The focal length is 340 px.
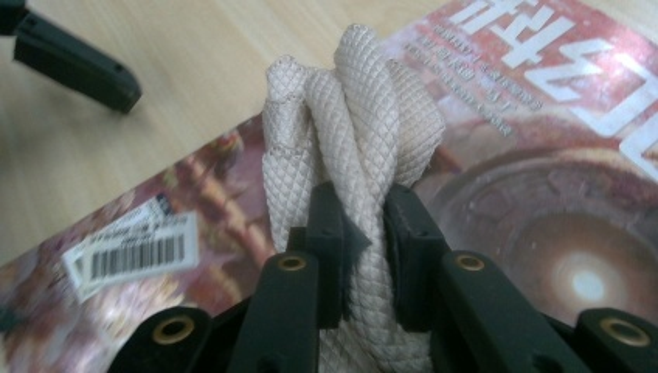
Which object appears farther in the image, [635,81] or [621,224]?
[635,81]

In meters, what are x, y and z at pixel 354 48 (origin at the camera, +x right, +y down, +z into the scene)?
(0.007, -0.038, 0.094)

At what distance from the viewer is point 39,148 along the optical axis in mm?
142

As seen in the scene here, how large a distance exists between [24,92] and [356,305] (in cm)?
18.2

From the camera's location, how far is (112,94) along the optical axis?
13.1 centimetres

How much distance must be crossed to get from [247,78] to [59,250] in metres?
0.098

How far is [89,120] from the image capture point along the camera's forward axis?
0.483 feet

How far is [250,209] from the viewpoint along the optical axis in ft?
0.391

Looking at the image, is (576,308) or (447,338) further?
(576,308)

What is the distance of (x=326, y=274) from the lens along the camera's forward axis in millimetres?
70

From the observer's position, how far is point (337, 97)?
0.295 feet

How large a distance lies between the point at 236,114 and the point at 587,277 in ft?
0.462

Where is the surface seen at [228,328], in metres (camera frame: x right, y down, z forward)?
(-0.019, 0.026, 0.063)

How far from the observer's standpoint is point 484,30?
0.151 meters

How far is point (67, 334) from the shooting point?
0.342 ft

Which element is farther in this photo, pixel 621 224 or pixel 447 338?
pixel 621 224

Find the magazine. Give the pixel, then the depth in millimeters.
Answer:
(536, 156), 124 millimeters

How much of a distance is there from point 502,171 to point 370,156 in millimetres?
65
